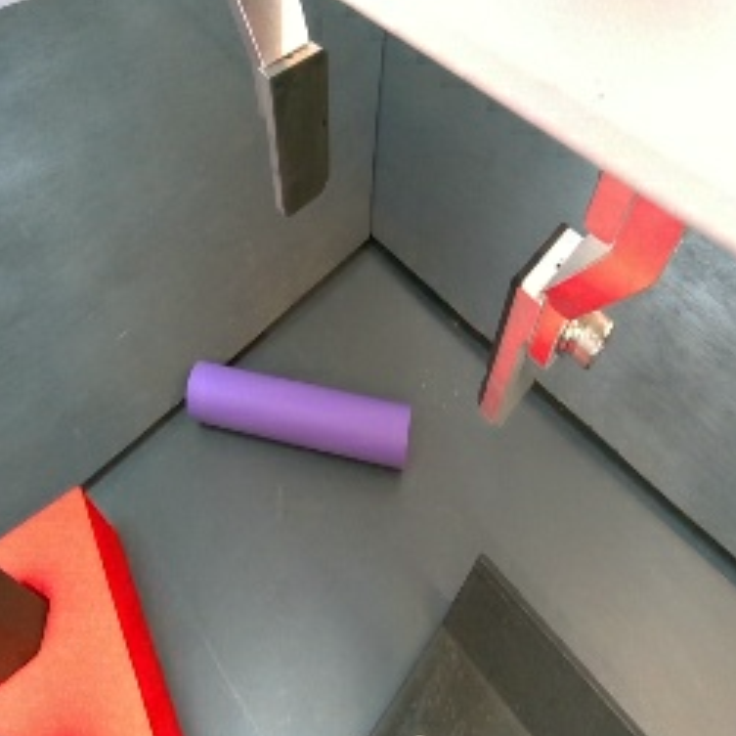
Depth reading at the point at [30, 168] in centimeters?
27.5 cm.
Depth reading at the point at [121, 127] in centimeters?
30.0 cm.
Depth reading at the point at [300, 520] in centimeters?
29.6 cm.
Depth reading at the point at [631, 696] in centimeters?
25.3 cm.
Depth reading at the point at [115, 121] in centimeters?
29.8 cm.
Depth reading at the point at [611, 670] in centimeters?
25.9 cm.
Q: distance between the point at [30, 168] and the point at [611, 670] in centimeters?
40.9 cm.
